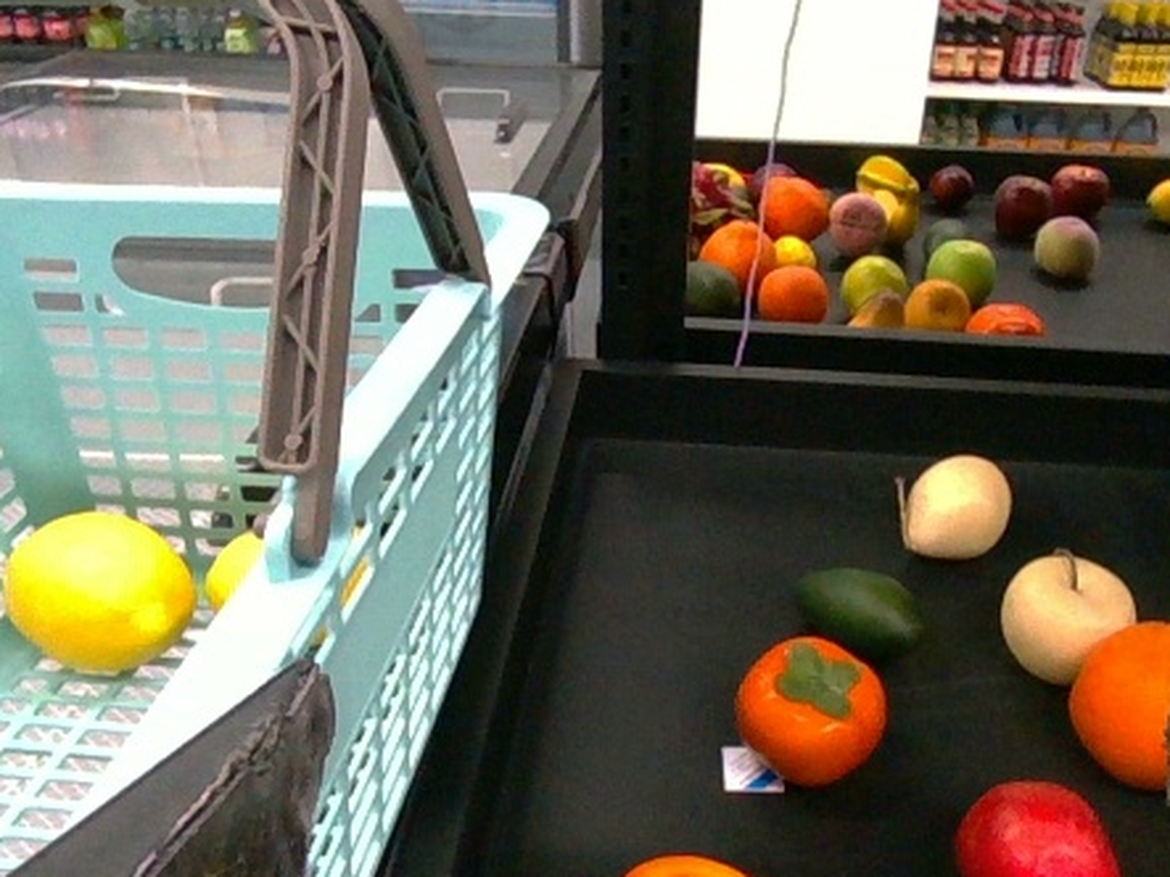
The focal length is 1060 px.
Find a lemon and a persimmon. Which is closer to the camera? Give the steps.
Lemon: at (96, 590), depth: about 43.5 cm
Persimmon: at (812, 711), depth: about 60.1 cm
Compare the depths: 43.5 < 60.1
Answer: lemon
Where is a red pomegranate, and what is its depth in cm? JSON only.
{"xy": [1036, 862], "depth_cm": 50.7}
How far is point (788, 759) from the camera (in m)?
0.601
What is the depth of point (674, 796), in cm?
61.0
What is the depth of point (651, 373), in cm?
95.3
